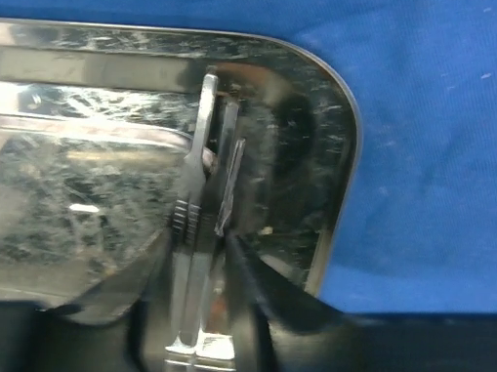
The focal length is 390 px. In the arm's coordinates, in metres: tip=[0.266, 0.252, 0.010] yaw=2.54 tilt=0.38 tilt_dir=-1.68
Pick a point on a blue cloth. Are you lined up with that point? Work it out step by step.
Blue cloth: at (410, 24)
Where the gripper would land: (198, 238)
Gap right in the picture ≈ 0.056 m
Gap up in the picture ≈ 0.080 m
Picture right, in the arm's axes = (cos(yaw), sin(yaw)) = (cos(2.54), sin(2.54)) = (-0.824, 0.566)
Picture up, in the arm's axes = (-sin(yaw), cos(yaw)) = (-0.566, -0.824)
Move = gap right × picture right + gap up × picture up = 0.056 × (-0.824, 0.566) + 0.080 × (-0.566, -0.824) = (-0.091, -0.034) m
New position = tip + move = (0.266, 0.252) + (-0.091, -0.034) = (0.175, 0.218) m
Distance to move = √((-0.091)² + (-0.034)²) = 0.097 m
Lined up (within 0.02 m)? 0.097 ≥ 0.02, so no
